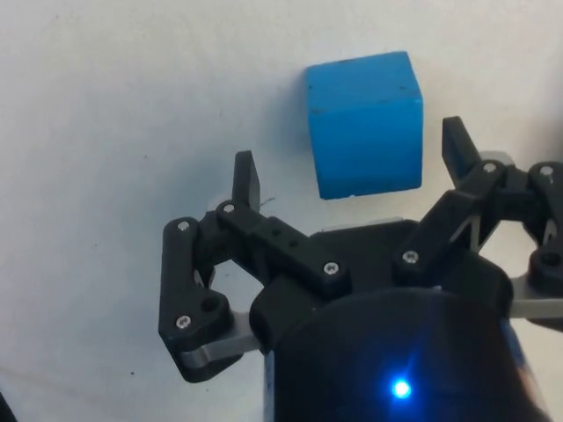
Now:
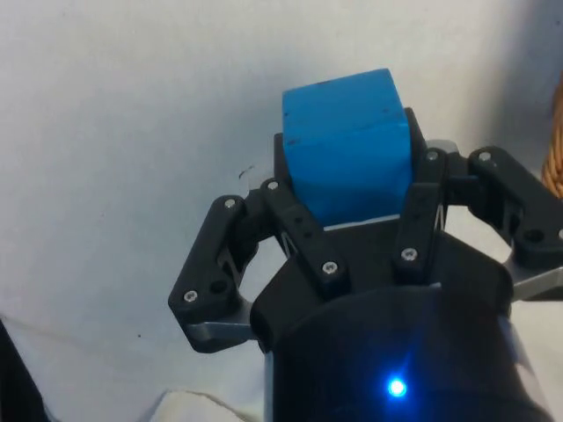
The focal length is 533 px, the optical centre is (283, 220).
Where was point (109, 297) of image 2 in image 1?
[101, 333]
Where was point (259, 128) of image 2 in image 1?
[282, 157]
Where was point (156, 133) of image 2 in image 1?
[161, 158]
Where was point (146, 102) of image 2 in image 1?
[151, 124]
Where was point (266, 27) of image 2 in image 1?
[300, 42]
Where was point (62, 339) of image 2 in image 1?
[47, 374]
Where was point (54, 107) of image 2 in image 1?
[40, 126]
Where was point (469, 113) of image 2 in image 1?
[531, 148]
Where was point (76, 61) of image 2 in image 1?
[68, 75]
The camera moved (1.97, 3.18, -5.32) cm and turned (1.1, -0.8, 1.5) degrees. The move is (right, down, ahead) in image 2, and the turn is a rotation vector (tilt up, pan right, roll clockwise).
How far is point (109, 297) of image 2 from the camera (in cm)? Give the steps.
Same point in image 1: (101, 333)
Lens distortion: small
Corrected for the turn = (101, 333) rotated by (-1.1, 0.8, -1.5) degrees = (112, 348)
Shift in y = 348 - 297 = 51 px
Pixels from centre = 348 - 220 = 128 px
Depth = (focal length × move down - pixels from centre × move ahead) / shift = (533 × 3.18 - 128 × (-5.32)) / 51 = (1694.94 - (-680.96)) / 51 = 2375.9 / 51 = 46.6 cm
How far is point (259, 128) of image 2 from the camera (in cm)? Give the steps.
Same point in image 1: (282, 157)
Lens distortion: small
Corrected for the turn = (282, 157) rotated by (-1.1, 0.8, -1.5) degrees = (288, 167)
Shift in y = 167 - 128 = 39 px
Pixels from centre = 167 - 220 = -53 px
Depth = (focal length × move down - pixels from centre × move ahead) / shift = (533 × 3.18 - (-53) × (-5.32)) / 39 = (1694.94 - 281.96) / 39 = 1412.98 / 39 = 36.2 cm
